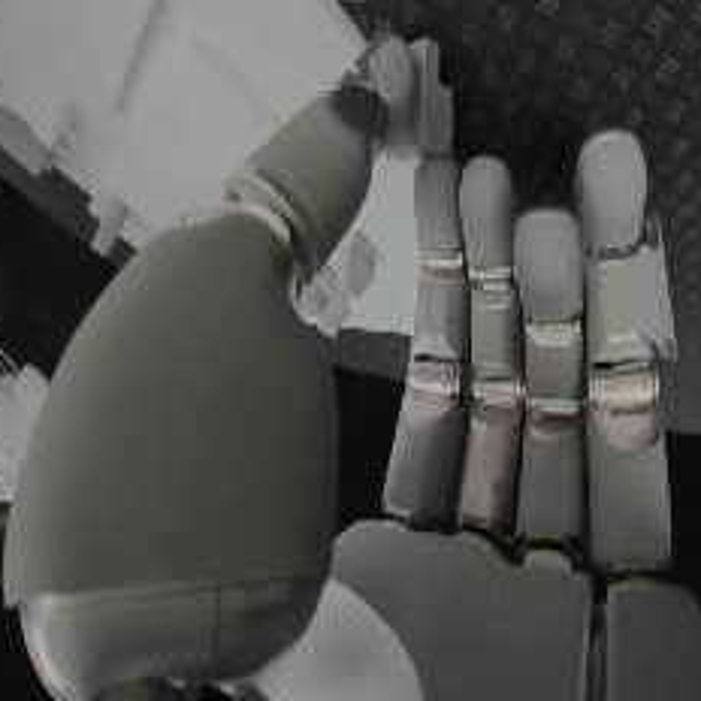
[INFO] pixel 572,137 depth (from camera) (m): 0.106
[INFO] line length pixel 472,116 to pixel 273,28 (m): 0.070
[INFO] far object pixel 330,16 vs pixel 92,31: pixel 92,31
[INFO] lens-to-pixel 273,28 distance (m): 0.114
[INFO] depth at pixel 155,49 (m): 0.141
